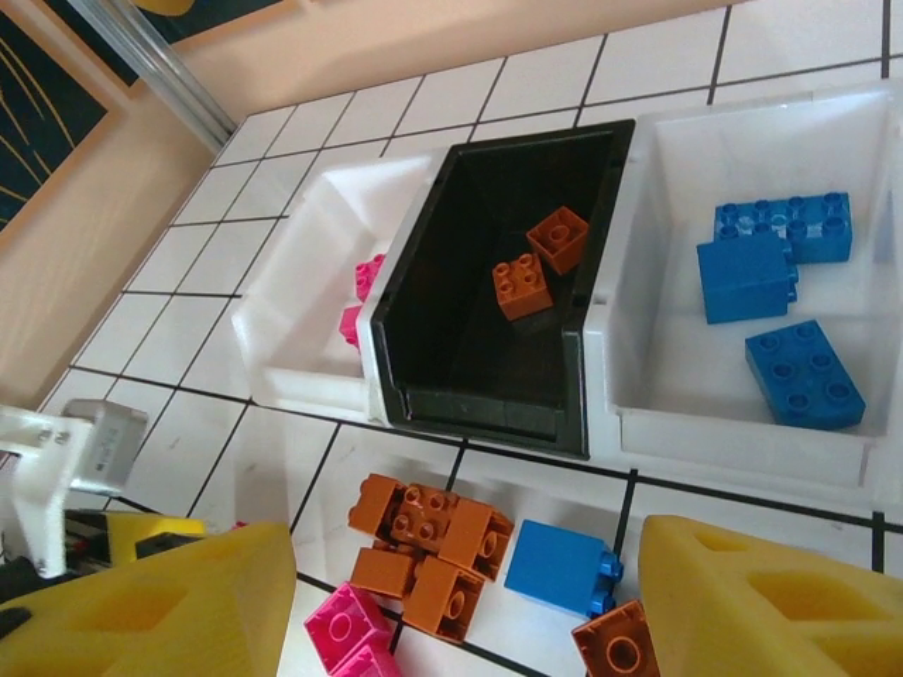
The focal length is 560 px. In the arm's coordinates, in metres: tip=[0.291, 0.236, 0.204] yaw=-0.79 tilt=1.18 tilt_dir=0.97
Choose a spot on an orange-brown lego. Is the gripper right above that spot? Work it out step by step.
Orange-brown lego: at (613, 642)
Spot straight below the gripper: below the picture
Error right in the picture ≈ -0.011 m
Error up in the picture ≈ 0.014 m
Picture right, in the arm's axes = (cos(yaw), sin(yaw)) = (cos(-0.79), sin(-0.79)) = (0.704, -0.710)
Picture up, in the arm's axes = (-sin(yaw), cos(yaw)) = (0.710, 0.704)
Move = error right × picture right + error up × picture up = -0.011 × (0.704, -0.710) + 0.014 × (0.710, 0.704) = (0.002, 0.018) m
New position = tip + move = (0.291, 0.236) + (0.002, 0.018) = (0.293, 0.254) m
Distance to move = √(0.002² + 0.018²) = 0.018 m
Lined up (within 0.02 m)? 0.018 < 0.02, so yes
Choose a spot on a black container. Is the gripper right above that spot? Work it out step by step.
Black container: at (469, 373)
Spot straight below the gripper: below the picture
Error right in the picture ≈ -0.075 m
Error up in the picture ≈ 0.177 m
Picture right, in the arm's axes = (cos(yaw), sin(yaw)) = (cos(-0.79), sin(-0.79)) = (0.704, -0.710)
Picture up, in the arm's axes = (-sin(yaw), cos(yaw)) = (0.710, 0.704)
Move = error right × picture right + error up × picture up = -0.075 × (0.704, -0.710) + 0.177 × (0.710, 0.704) = (0.073, 0.178) m
New position = tip + move = (0.291, 0.236) + (0.073, 0.178) = (0.364, 0.414) m
Distance to move = √(0.073² + 0.178²) = 0.192 m
Lined up (within 0.02 m)? 0.192 ≥ 0.02, so no
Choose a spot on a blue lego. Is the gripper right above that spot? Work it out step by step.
Blue lego: at (748, 275)
Spot straight below the gripper: below the picture
Error right in the picture ≈ 0.088 m
Error up in the picture ≈ 0.164 m
Picture right, in the arm's axes = (cos(yaw), sin(yaw)) = (cos(-0.79), sin(-0.79)) = (0.704, -0.710)
Picture up, in the arm's axes = (-sin(yaw), cos(yaw)) = (0.710, 0.704)
Move = error right × picture right + error up × picture up = 0.088 × (0.704, -0.710) + 0.164 × (0.710, 0.704) = (0.178, 0.053) m
New position = tip + move = (0.291, 0.236) + (0.178, 0.053) = (0.469, 0.289) m
Distance to move = √(0.178² + 0.053²) = 0.186 m
Lined up (within 0.02 m)? 0.186 ≥ 0.02, so no
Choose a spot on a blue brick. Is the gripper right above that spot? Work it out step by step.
Blue brick: at (807, 387)
Spot straight below the gripper: below the picture
Error right in the picture ≈ 0.094 m
Error up in the picture ≈ 0.106 m
Picture right, in the arm's axes = (cos(yaw), sin(yaw)) = (cos(-0.79), sin(-0.79)) = (0.704, -0.710)
Picture up, in the arm's axes = (-sin(yaw), cos(yaw)) = (0.710, 0.704)
Move = error right × picture right + error up × picture up = 0.094 × (0.704, -0.710) + 0.106 × (0.710, 0.704) = (0.141, 0.008) m
New position = tip + move = (0.291, 0.236) + (0.141, 0.008) = (0.432, 0.244) m
Distance to move = √(0.141² + 0.008²) = 0.141 m
Lined up (within 0.02 m)? 0.141 ≥ 0.02, so no
